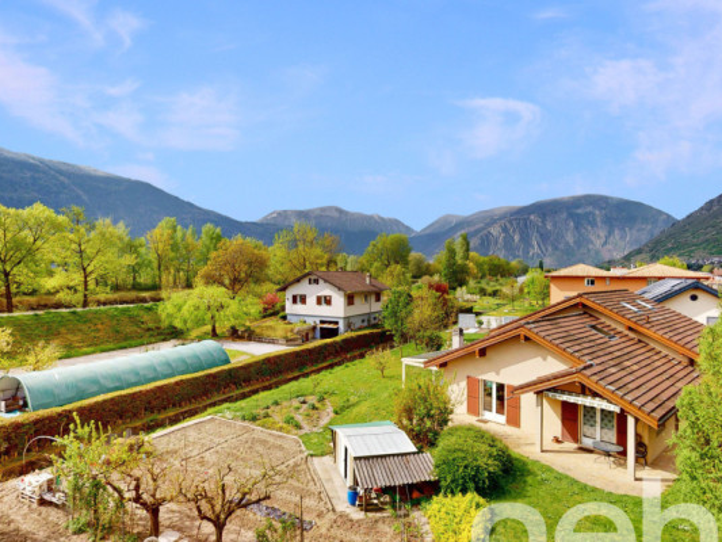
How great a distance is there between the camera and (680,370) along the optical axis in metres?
16.4

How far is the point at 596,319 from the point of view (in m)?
18.3

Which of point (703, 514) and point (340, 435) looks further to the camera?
point (340, 435)

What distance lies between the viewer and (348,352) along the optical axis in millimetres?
39001

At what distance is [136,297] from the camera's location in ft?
166

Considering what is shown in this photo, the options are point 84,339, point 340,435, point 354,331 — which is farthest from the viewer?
point 354,331

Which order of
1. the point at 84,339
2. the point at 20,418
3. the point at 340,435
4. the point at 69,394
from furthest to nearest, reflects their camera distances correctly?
the point at 84,339
the point at 69,394
the point at 20,418
the point at 340,435

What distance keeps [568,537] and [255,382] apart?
21768 millimetres

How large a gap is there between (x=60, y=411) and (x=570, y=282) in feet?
170

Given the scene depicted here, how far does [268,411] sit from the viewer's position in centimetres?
2110

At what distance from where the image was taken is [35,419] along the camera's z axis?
16188 mm

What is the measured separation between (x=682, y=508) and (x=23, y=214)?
161ft

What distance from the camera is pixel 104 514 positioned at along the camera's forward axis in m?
9.84

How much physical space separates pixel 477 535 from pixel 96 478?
905cm

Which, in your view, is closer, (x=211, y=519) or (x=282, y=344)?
(x=211, y=519)

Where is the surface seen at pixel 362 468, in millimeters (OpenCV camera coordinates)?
(2, 5548, 11658)

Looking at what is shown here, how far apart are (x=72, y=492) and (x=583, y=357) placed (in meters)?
15.4

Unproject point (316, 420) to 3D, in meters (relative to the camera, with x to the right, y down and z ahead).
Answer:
(-2.23, 7.30, 20.04)

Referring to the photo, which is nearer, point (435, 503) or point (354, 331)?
point (435, 503)

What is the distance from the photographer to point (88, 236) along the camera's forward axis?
4363 centimetres

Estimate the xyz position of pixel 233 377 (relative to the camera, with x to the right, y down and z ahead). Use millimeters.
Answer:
(-8320, 6916, 26321)

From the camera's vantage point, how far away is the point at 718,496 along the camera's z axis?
24.0ft

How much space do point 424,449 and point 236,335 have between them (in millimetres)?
30630
